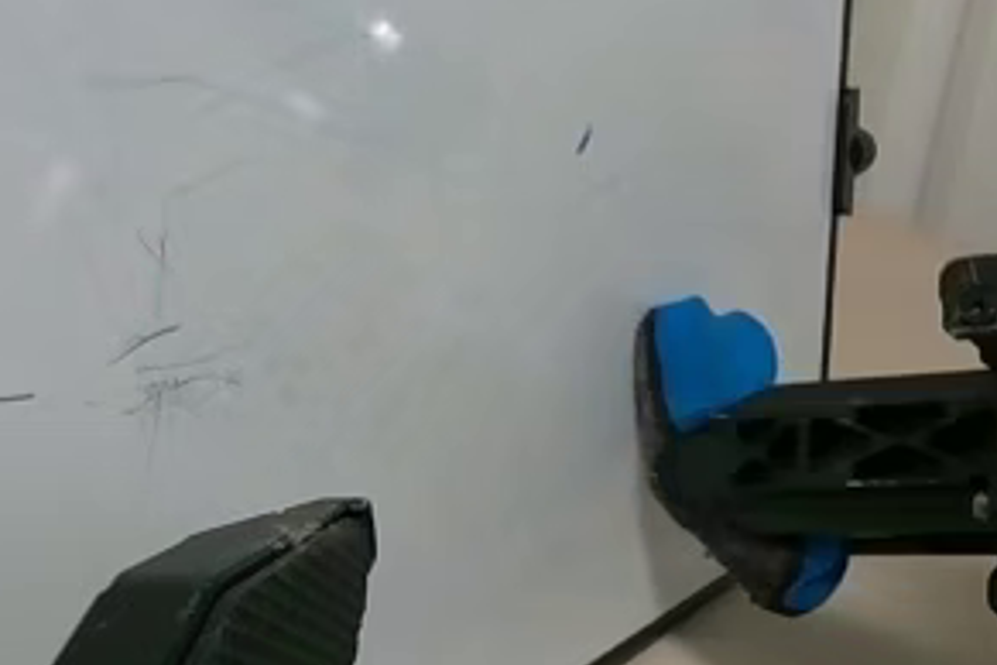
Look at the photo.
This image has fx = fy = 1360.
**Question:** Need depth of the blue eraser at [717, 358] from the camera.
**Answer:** 0.254 m

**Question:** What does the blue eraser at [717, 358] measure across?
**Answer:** 0.021 m

